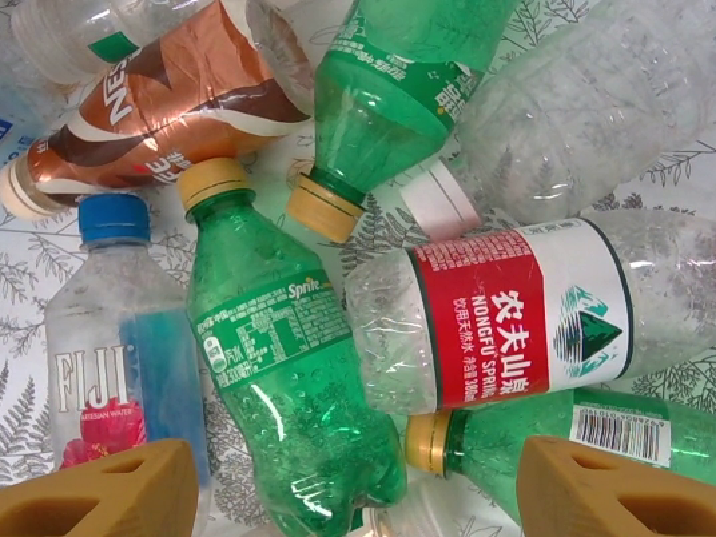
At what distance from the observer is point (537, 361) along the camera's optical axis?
0.559 ft

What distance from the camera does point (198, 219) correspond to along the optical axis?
8.87 inches

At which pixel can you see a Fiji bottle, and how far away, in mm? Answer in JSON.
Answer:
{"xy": [112, 369], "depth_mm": 210}

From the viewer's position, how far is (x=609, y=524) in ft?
0.207

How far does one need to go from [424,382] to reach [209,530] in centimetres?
15.9

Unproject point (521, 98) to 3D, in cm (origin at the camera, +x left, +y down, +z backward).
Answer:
(-5.7, -6.0, -18.5)

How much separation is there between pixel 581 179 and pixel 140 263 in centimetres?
18.7

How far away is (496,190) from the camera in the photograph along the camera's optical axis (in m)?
0.197

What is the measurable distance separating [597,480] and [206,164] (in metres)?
0.193

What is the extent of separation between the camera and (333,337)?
20.6 centimetres

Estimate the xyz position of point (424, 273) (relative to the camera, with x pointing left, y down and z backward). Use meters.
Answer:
(-0.022, 0.002, -0.175)

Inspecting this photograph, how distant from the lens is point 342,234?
219mm

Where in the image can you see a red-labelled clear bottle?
[513,315]

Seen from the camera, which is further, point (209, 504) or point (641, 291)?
point (209, 504)

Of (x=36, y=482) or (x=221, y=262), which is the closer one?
(x=36, y=482)

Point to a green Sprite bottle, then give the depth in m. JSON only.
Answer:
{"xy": [286, 369], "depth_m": 0.195}

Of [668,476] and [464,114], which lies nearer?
[668,476]

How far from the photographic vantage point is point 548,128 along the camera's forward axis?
18.1 cm

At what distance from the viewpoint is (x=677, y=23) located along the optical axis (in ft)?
0.567

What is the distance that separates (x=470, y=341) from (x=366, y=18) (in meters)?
0.125
